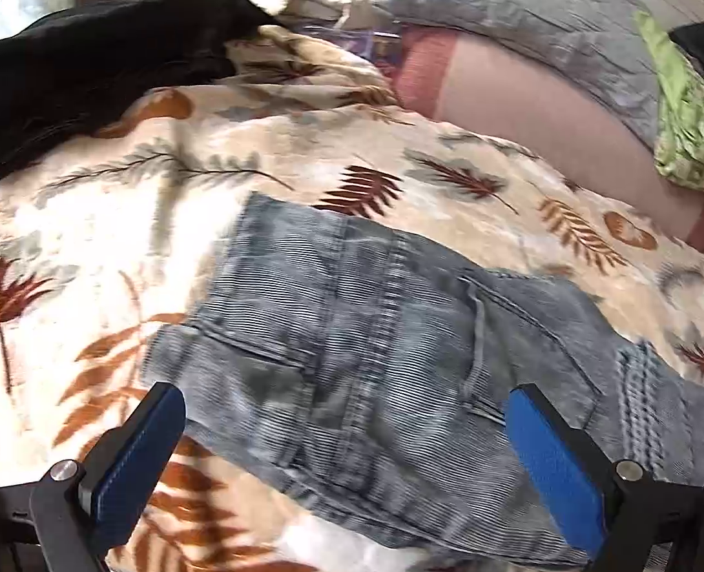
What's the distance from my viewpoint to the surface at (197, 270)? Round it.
Roughly 0.24 m from the viewpoint.
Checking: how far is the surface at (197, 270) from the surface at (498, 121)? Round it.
About 0.61 m apart.
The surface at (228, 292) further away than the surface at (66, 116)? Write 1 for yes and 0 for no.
0
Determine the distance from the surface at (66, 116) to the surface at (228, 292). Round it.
Best guess: 0.30 m.
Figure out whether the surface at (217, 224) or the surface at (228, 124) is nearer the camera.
The surface at (217, 224) is nearer.
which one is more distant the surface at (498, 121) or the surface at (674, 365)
The surface at (498, 121), by depth.
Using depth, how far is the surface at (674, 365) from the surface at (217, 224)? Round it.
Straight line: 0.46 m.
